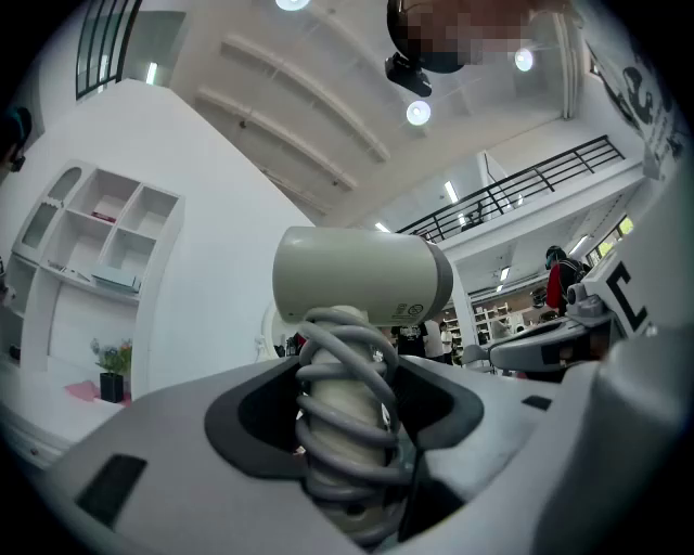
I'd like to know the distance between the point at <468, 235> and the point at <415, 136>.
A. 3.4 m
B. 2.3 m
A
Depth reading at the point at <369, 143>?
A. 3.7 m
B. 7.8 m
A
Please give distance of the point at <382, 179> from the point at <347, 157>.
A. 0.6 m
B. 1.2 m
B
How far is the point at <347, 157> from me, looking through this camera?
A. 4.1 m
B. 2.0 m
A
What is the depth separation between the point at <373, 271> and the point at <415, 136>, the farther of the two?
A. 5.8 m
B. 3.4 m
B
